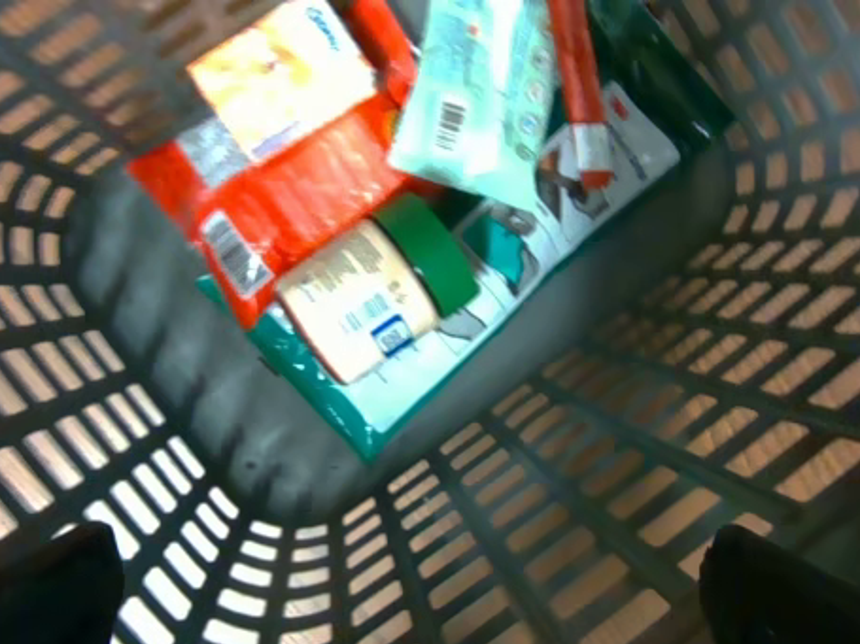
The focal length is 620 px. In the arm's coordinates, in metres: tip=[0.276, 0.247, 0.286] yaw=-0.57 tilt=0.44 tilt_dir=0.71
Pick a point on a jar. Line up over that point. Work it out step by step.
Jar: at (367, 295)
Going straight down, the gripper lands at: (343, 385)
Error right in the picture: about 0.009 m
Error up in the picture: about 0.047 m
Picture right, in the arm's axes = (cos(yaw), sin(yaw)) = (cos(-0.57), sin(-0.57)) = (0.842, -0.540)
Picture up, in the arm's axes = (-sin(yaw), cos(yaw)) = (0.540, 0.842)
Move = error right * picture right + error up * picture up = 0.009 * (0.842, -0.540) + 0.047 * (0.540, 0.842) = (0.033, 0.035) m
Target = tip + move = (0.276, 0.247) + (0.033, 0.035) = (0.309, 0.282) m
Length of the move = sqrt(0.033^2 + 0.035^2) = 0.048 m
Lined up before moving (within 0.02 m)? 0.048 >= 0.02, so no
